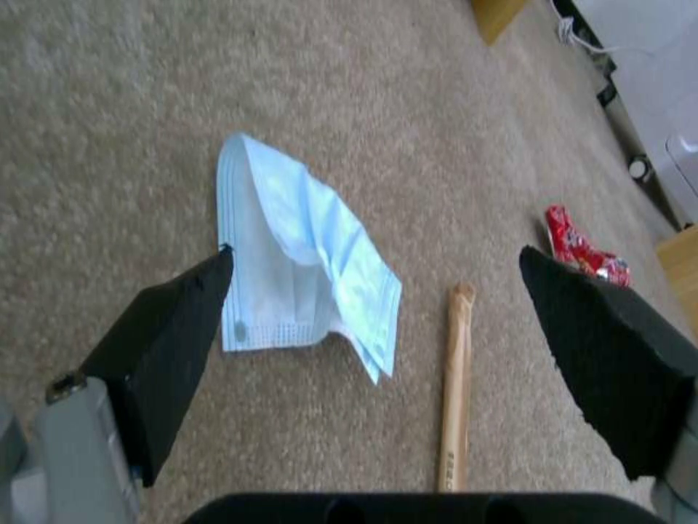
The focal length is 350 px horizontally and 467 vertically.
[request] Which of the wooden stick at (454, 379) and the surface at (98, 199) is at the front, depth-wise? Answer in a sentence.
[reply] The surface at (98, 199) is nearer the lens.
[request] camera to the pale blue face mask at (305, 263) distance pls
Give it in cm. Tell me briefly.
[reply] 16.5 cm from the camera.
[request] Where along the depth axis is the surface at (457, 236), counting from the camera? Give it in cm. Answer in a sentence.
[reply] Its depth is about 34.0 cm.
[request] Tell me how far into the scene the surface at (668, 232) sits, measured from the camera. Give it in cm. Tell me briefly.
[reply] 114.4 cm from the camera.
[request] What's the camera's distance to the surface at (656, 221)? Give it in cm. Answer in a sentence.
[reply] It's roughly 109.0 cm from the lens.
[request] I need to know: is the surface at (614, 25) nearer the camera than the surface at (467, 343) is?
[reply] No
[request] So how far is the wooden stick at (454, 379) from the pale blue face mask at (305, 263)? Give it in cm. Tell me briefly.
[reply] About 14.0 cm apart.
